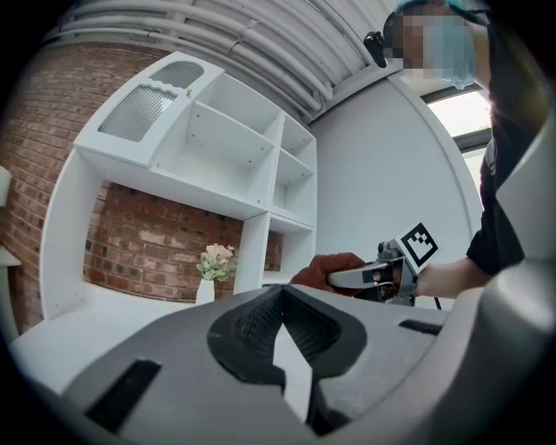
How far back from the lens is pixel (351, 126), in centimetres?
99cm or so.
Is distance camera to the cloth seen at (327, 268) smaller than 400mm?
Yes
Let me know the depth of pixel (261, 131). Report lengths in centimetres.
About 79cm.
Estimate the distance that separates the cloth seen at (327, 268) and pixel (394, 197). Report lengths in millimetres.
Close to 797mm.
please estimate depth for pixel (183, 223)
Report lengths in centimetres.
The camera is 55cm from pixel (183, 223).
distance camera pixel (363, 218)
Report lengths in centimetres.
Around 79cm.
